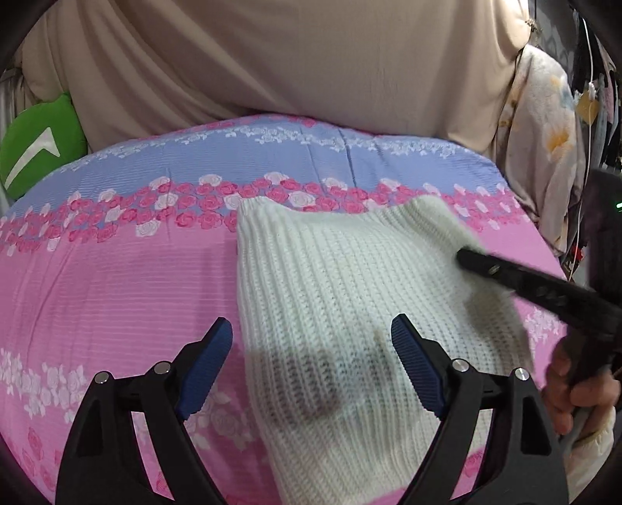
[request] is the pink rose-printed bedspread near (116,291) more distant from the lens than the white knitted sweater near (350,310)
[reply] Yes
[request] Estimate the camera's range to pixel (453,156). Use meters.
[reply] The camera is 0.47 meters from pixel (453,156).
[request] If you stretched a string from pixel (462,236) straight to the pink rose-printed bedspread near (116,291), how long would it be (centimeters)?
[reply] That's roughly 34 centimeters.
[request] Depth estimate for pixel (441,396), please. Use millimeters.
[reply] The camera is 61 millimeters from pixel (441,396).
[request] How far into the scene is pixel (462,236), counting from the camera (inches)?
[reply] Somewhere near 7 inches.
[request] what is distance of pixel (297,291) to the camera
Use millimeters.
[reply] It's 152 millimeters away.
